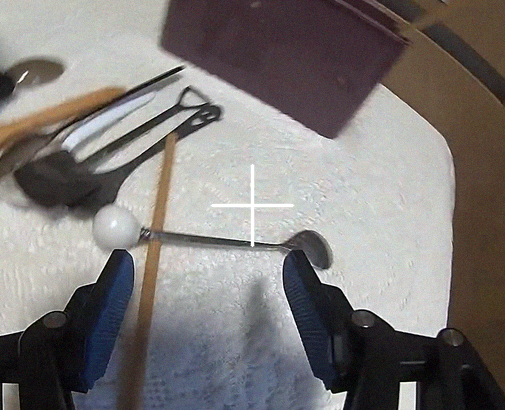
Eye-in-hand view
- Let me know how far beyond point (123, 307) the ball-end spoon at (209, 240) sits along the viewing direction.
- 0.060 meters
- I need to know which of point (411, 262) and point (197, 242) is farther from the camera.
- point (411, 262)
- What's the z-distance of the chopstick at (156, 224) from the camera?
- 0.156 meters
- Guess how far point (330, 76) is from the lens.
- 0.220 meters
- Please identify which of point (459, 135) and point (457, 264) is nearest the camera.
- point (459, 135)
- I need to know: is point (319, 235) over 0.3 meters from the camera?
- nope
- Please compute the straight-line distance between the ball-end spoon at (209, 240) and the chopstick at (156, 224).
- 0.028 meters
